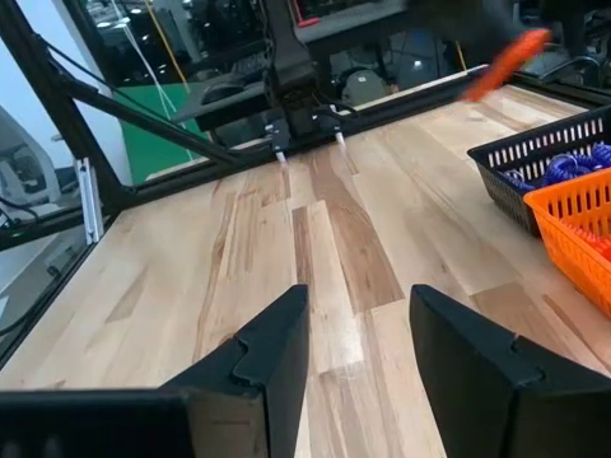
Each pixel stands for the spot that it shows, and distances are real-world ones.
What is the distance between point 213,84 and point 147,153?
1456 mm

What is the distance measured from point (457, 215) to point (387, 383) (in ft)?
0.668

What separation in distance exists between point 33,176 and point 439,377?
3.062 meters

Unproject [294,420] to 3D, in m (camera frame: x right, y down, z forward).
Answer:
(-0.002, 0.039, 0.084)

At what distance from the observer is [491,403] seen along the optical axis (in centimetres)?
6.4

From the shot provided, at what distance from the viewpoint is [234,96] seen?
109.5cm

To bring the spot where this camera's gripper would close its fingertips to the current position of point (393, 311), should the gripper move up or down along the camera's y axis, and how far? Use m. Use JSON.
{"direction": "down", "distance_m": 0.045}

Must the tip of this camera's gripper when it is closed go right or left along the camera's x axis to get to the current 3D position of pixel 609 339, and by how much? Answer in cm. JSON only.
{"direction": "right", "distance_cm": 16.6}

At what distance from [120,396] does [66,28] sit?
407.2 cm

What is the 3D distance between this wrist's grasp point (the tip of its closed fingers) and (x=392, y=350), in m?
0.194

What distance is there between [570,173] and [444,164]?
175 mm

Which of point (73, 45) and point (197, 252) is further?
point (73, 45)

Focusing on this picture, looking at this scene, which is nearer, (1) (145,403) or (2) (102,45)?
(1) (145,403)

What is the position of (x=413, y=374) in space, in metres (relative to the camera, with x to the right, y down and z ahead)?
(0.070, 0.094, 0.263)

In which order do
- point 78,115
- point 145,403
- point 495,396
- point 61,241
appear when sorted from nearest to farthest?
1. point 145,403
2. point 495,396
3. point 78,115
4. point 61,241

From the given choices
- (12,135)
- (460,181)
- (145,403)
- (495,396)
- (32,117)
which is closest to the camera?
(145,403)

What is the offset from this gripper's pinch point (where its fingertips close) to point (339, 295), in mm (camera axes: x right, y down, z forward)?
(13, 39, 250)

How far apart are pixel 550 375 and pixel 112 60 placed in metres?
4.074

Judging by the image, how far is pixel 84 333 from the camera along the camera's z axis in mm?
440

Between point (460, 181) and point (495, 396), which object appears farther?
point (460, 181)

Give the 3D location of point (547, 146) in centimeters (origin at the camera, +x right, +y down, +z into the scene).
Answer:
(23.6, -8.0, 38.8)

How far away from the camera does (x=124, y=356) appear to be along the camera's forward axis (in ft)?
1.262

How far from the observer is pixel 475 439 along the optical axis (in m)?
0.070

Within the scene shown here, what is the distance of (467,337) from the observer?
0.073 m

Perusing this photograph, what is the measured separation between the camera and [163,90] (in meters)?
3.444

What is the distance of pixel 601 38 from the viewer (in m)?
2.740

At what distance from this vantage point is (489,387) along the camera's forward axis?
0.211 ft
